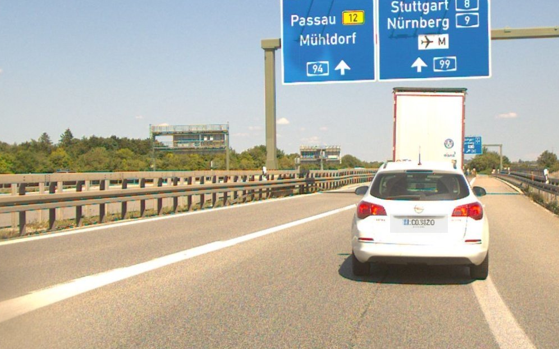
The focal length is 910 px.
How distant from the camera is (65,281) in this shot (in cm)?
1103

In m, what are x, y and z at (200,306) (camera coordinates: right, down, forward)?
(-0.81, 1.28, 9.34)

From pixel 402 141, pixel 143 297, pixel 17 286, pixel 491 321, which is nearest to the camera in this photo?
pixel 491 321

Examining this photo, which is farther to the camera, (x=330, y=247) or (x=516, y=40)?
(x=516, y=40)

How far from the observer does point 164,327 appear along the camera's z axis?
8.17m

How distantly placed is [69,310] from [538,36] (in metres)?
36.1

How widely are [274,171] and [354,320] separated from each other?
32.1m

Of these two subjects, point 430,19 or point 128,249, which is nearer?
point 128,249

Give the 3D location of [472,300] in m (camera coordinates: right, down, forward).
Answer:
(2.17, 1.35, 10.13)

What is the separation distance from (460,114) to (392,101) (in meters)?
2.44

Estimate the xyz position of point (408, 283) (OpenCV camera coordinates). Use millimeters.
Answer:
(1584, 1269, 11080)

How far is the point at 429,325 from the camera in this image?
8.51 metres

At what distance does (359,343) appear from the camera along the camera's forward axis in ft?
25.1

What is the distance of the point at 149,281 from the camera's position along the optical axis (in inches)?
446

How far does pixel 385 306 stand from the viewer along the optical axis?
9521mm

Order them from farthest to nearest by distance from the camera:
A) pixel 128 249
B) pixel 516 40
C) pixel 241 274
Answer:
pixel 516 40, pixel 128 249, pixel 241 274

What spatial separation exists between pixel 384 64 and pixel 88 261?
30.9 m

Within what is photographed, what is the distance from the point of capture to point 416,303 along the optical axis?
387 inches

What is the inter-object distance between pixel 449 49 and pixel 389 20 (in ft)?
10.2

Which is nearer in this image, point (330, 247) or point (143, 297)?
point (143, 297)

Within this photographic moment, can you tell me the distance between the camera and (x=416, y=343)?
24.9 feet

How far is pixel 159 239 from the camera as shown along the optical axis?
17.4 metres

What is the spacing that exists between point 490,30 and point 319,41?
8044 millimetres
